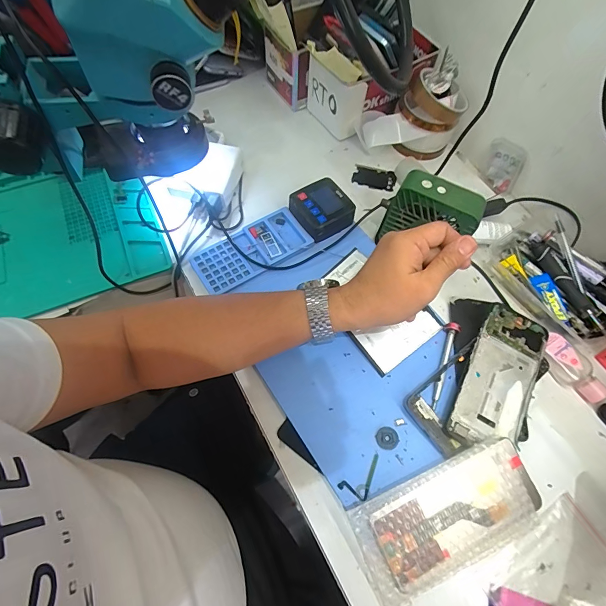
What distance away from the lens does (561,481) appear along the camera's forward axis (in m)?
0.369

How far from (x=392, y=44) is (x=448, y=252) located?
340 millimetres

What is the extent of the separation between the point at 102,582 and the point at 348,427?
0.776 feet

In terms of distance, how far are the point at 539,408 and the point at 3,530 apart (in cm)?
47.5

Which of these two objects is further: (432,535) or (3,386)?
(432,535)

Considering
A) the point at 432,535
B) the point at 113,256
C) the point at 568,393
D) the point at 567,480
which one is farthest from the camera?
the point at 113,256

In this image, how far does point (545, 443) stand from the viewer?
38.4 centimetres

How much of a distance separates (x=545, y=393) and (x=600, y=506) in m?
0.114

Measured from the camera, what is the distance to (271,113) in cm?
59.4

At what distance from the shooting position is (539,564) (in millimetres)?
336

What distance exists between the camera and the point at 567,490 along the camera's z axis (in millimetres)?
365

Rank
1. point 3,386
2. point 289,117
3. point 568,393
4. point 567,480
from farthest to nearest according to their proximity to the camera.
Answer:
point 289,117
point 568,393
point 567,480
point 3,386

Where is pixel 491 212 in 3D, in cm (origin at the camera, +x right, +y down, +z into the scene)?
(26.2, -12.6, 49.7)

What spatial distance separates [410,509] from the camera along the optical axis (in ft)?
1.084

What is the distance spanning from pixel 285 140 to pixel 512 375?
47.2 centimetres

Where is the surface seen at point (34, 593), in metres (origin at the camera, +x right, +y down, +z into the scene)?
(-0.145, 0.157, 0.193)

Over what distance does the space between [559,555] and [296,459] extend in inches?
10.40

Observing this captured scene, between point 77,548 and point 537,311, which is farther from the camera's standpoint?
point 537,311

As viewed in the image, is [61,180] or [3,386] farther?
[61,180]

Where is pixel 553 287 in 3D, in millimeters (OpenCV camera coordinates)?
(311, -20, 443)

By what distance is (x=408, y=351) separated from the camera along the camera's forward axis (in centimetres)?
41.2

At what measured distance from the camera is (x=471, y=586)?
32.4 centimetres

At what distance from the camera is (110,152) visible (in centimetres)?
40.2
